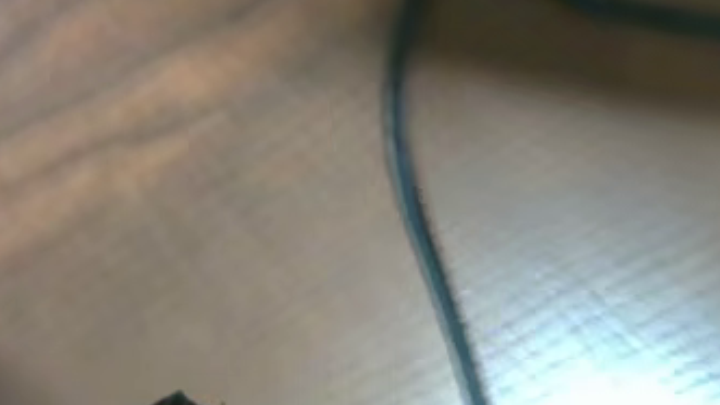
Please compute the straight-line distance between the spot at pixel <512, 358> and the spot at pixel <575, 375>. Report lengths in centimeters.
Straight line: 1.7 cm.

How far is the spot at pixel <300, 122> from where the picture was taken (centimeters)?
It's roughly 19.6 cm from the lens.

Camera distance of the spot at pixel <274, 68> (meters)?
Depth: 0.197 m.

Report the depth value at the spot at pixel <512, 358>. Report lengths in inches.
Close to 7.2 in.

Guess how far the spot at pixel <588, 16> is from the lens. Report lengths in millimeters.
Somewhere near 168 mm.

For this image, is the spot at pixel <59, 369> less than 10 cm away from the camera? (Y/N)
N

